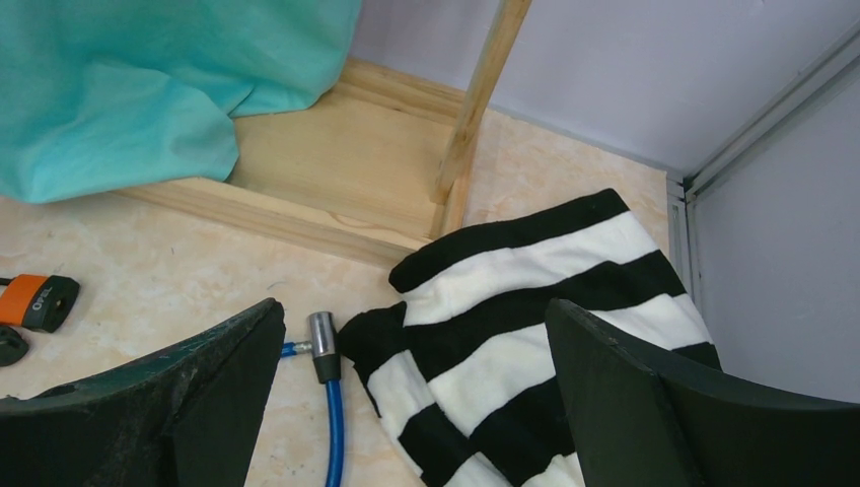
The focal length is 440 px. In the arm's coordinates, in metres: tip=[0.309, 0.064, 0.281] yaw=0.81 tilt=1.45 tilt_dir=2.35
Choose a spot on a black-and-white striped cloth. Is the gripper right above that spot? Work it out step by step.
Black-and-white striped cloth: at (449, 350)
Where the gripper would land: (360, 442)
Error right in the image: about 0.073 m
Error up in the image: about 0.077 m
Image right, in the arm's axes = (cos(yaw), sin(yaw)) = (cos(0.81), sin(0.81)) = (0.689, 0.724)
Image up, in the arm's axes = (-sin(yaw), cos(yaw)) = (-0.724, 0.689)
Move = error right * image right + error up * image up = 0.073 * (0.689, 0.724) + 0.077 * (-0.724, 0.689) = (-0.005, 0.106) m
New position = tip + move = (0.309, 0.064) + (-0.005, 0.106) = (0.304, 0.170) m
Distance to move = sqrt((-0.005)^2 + 0.106^2) = 0.106 m
Lined up (within 0.02 m)? 0.106 >= 0.02, so no
